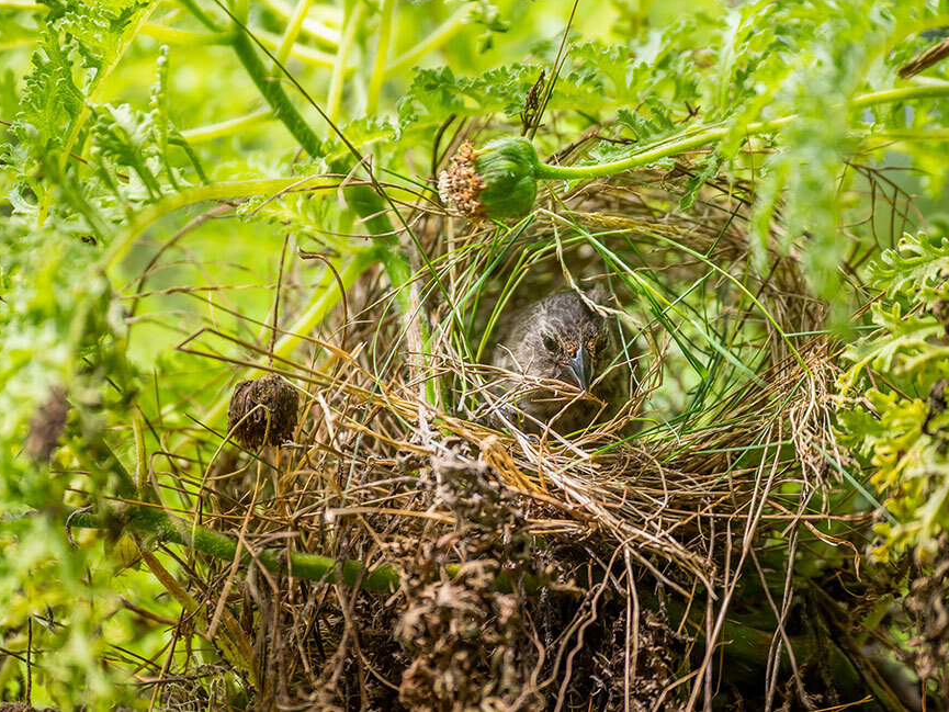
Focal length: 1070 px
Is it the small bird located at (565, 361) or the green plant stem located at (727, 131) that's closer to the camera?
Looking at the small bird located at (565, 361) and the green plant stem located at (727, 131), what sits nearer the lens is the green plant stem.
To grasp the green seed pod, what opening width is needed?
The estimated width of the green seed pod is 1.6 cm.
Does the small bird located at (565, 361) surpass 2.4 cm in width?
yes
